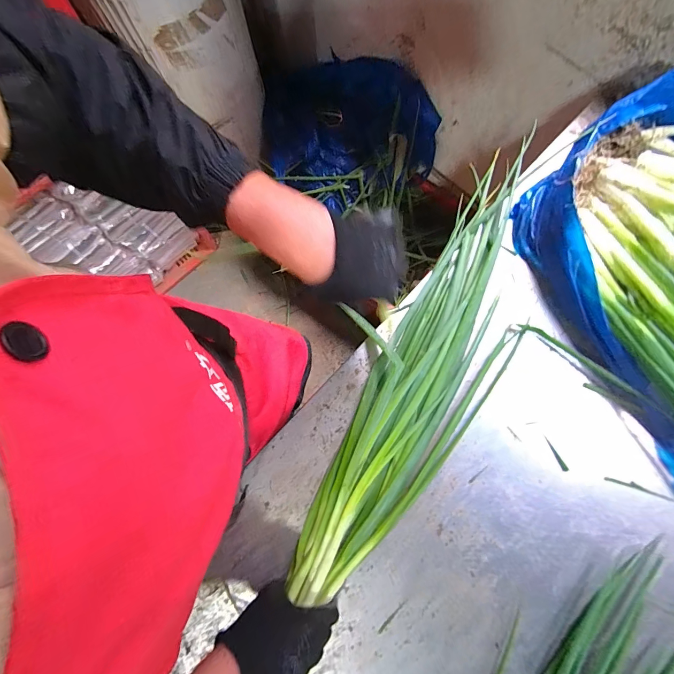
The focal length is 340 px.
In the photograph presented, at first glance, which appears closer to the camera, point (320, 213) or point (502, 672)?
point (320, 213)

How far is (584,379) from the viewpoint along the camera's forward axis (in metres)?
0.526

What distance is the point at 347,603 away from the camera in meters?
0.477

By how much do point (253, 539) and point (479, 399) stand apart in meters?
0.389

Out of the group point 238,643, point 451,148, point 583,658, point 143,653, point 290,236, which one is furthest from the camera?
point 451,148

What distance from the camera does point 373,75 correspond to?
951 millimetres

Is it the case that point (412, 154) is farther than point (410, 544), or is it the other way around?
point (412, 154)

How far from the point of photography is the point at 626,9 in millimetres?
525

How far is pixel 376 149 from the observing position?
3.396 feet

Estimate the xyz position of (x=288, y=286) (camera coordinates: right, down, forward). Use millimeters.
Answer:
(-196, -202, 1389)

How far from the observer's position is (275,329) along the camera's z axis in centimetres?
71.8

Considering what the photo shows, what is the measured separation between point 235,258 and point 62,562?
1351mm

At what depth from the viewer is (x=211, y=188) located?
0.260 metres

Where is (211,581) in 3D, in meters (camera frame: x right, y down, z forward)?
(-0.176, 0.342, 0.481)

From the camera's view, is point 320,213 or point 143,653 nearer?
point 143,653

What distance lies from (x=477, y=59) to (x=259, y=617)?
106.8 centimetres

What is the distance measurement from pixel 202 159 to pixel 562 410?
0.579m

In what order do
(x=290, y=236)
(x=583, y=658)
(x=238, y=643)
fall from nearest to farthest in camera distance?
(x=290, y=236), (x=238, y=643), (x=583, y=658)

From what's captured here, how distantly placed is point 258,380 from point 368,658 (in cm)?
43.5

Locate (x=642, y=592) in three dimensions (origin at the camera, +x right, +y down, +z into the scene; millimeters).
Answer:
(420, 351, 472)

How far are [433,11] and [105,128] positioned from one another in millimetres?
837

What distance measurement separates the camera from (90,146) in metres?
0.224

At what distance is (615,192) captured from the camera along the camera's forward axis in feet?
1.571
